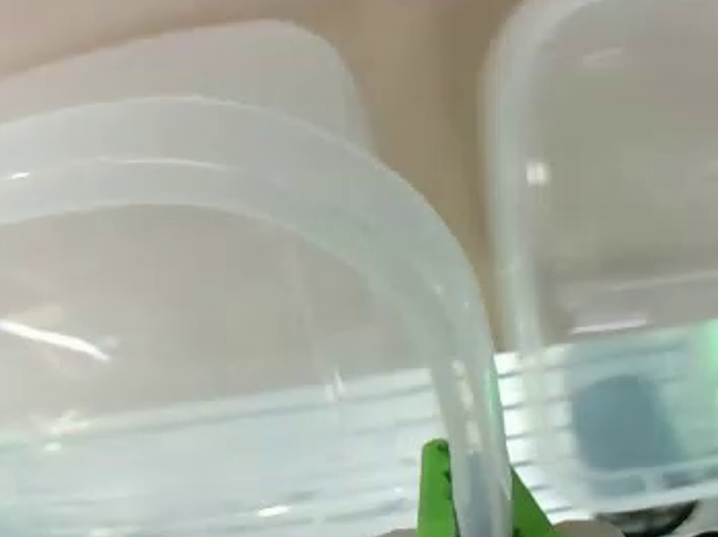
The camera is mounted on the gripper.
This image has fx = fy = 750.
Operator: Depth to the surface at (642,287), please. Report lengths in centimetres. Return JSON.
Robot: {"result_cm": 34.5}
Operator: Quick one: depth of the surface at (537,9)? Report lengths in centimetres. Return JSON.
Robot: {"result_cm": 29.1}
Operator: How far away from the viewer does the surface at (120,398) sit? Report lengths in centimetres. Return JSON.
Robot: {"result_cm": 35.7}
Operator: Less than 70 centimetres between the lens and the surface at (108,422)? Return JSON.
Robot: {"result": true}
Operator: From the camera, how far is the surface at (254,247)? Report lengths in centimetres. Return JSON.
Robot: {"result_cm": 31.2}
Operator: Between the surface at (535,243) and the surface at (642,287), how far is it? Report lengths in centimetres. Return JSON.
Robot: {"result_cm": 6.0}
